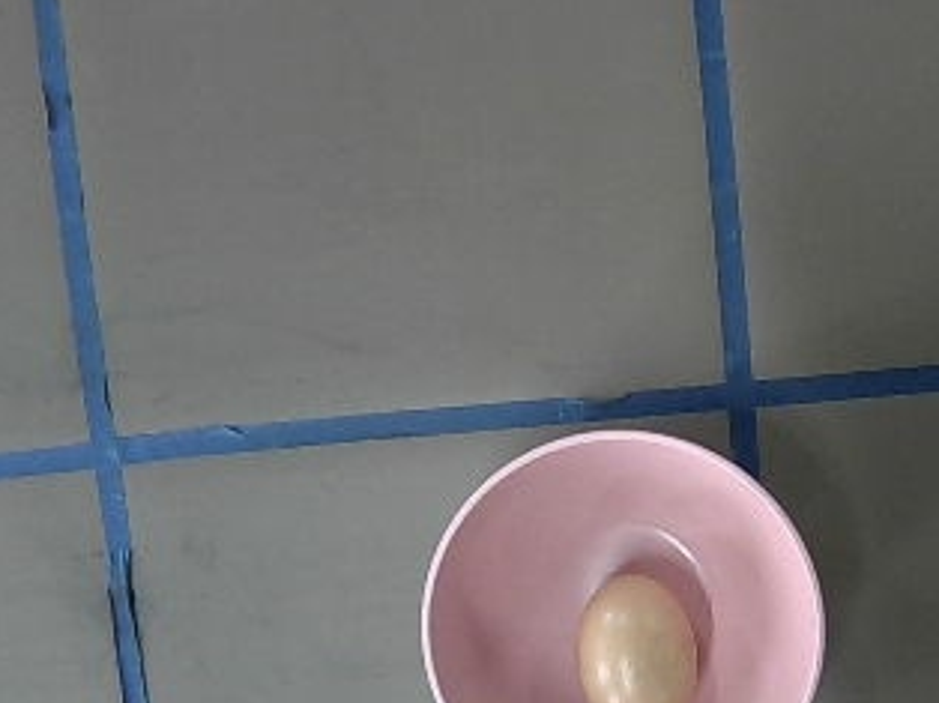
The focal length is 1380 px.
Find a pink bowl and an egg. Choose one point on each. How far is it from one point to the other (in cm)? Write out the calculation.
Pink bowl: at (599, 504), depth ≈ 49.5 cm
Egg: at (638, 662), depth ≈ 47.9 cm
Difference across the image ≈ 5.6 cm
Depth difference = 49.5 - 47.9 = 1.6 cm
Distance = sqrt(difference across the image^2 + depth difference^2) = sqrt(5.6^2 + 1.6^2) = 5.8 cm
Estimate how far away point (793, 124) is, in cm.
49.2
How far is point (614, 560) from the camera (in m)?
0.508
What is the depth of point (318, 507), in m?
0.519
